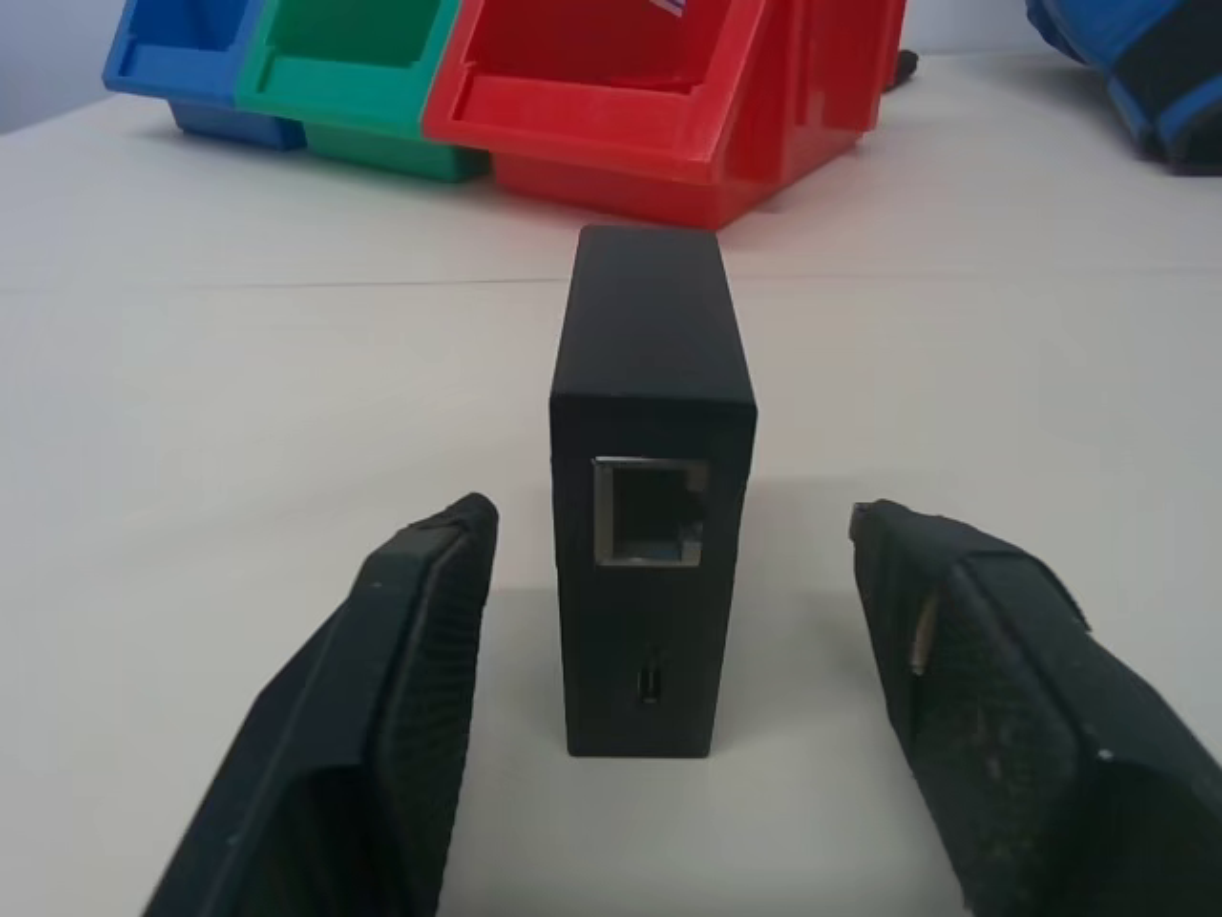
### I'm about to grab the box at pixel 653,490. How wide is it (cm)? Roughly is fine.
2 cm.

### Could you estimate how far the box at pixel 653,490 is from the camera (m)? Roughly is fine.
0.08 m.

